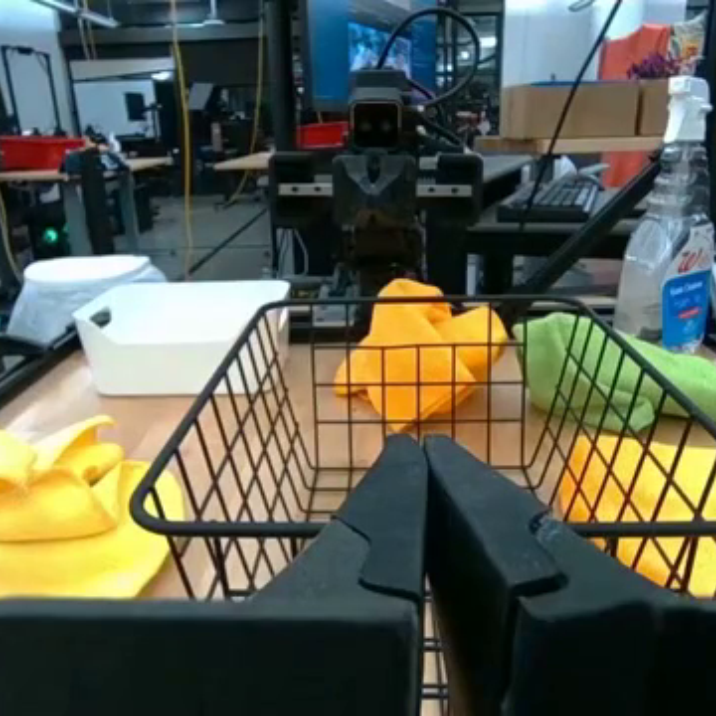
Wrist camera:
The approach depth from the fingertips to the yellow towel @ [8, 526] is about 0.195 m.
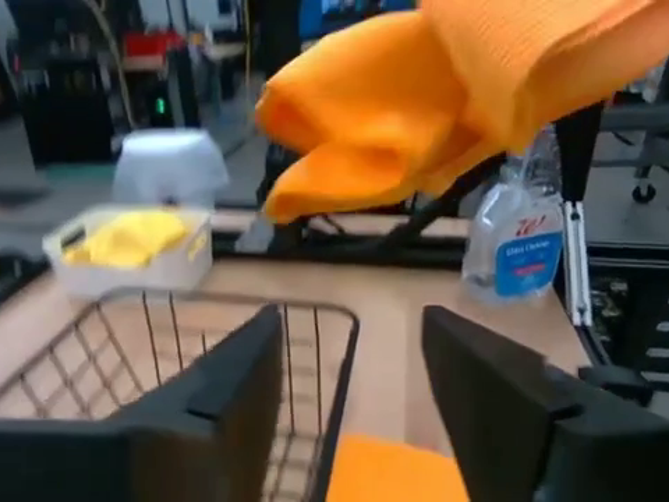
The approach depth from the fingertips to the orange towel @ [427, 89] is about 0.086 m.
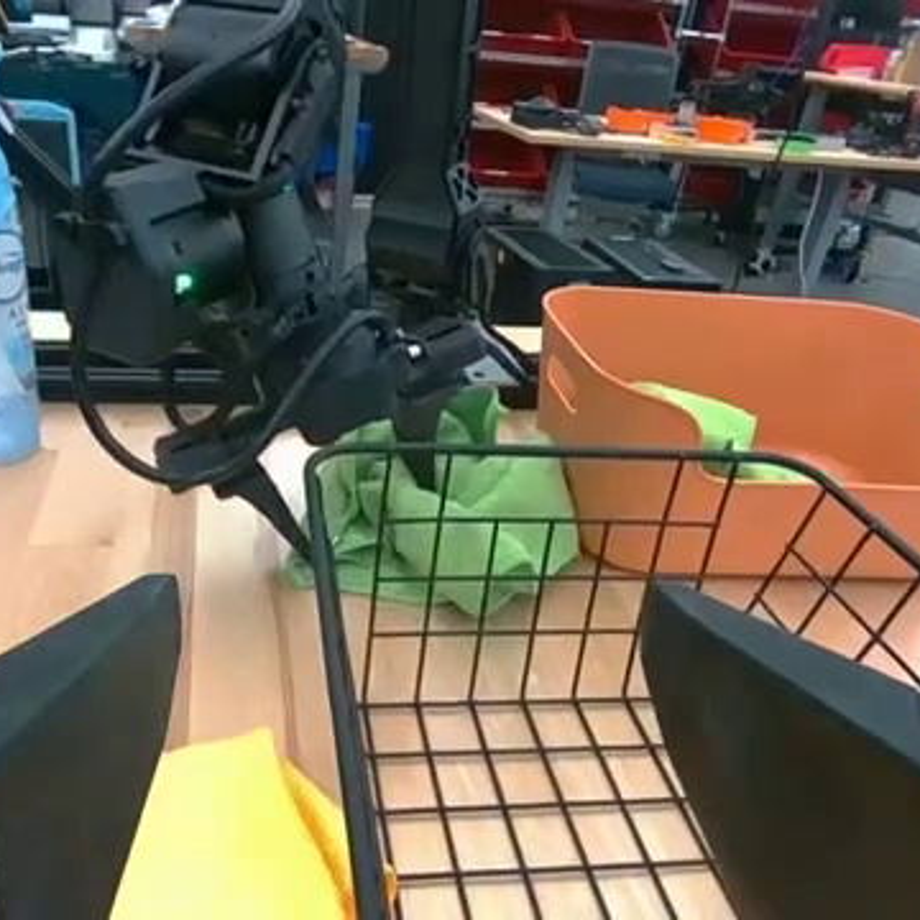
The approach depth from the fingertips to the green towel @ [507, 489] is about 0.316 m.
